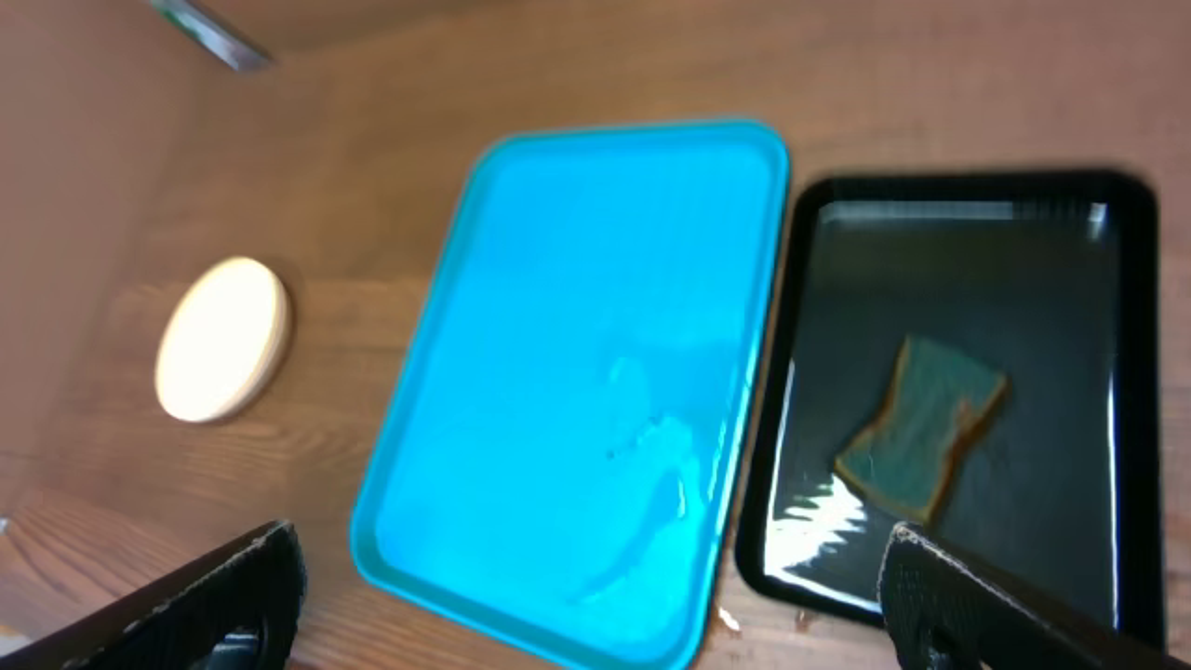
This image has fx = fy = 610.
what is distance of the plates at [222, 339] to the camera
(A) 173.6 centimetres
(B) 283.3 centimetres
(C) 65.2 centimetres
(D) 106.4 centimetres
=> C
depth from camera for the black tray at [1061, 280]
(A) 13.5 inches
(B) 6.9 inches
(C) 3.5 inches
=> A
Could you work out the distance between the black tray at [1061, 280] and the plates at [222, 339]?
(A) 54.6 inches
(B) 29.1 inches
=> B
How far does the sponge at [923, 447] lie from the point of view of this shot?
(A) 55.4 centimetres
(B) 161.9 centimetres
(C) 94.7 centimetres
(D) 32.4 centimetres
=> D
